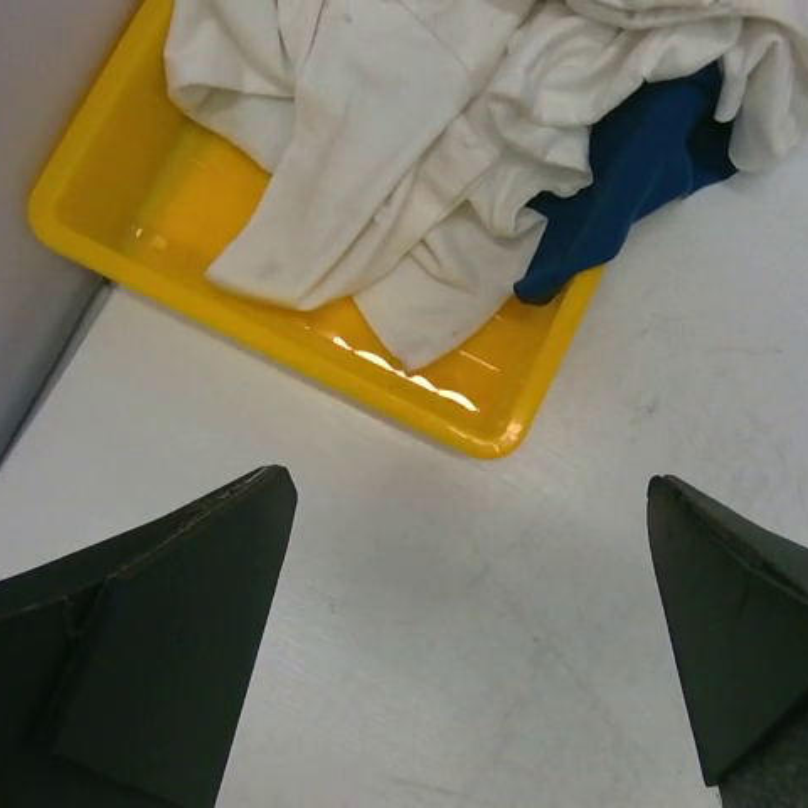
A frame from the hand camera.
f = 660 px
**What's the forward offset of the cloth at pixel x=659, y=147 from the fingertips along the tool axis?
(A) 222 mm (B) 338 mm**
A

**What lateral correction lines the TCP up with the cloth at pixel x=659, y=147?
(A) right 84 mm (B) left 84 mm**
A

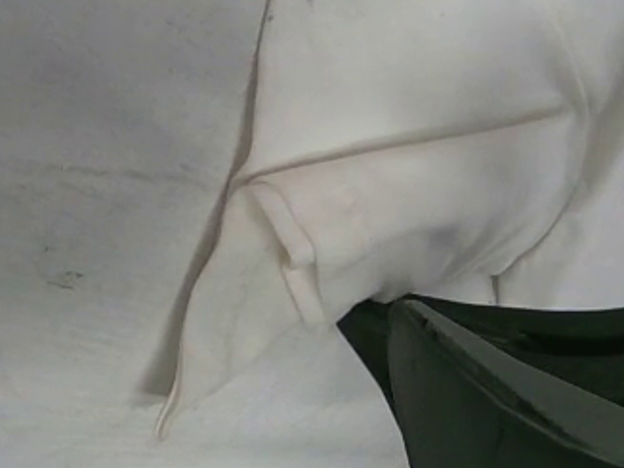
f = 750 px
**What's the forward offset of the cloth at pixel x=542, y=81 from the fingertips along the tool axis?
(A) 203 mm (B) 116 mm**
B

**What lateral correction lines the TCP up with the cloth at pixel x=542, y=81?
(A) right 114 mm (B) left 114 mm**
A

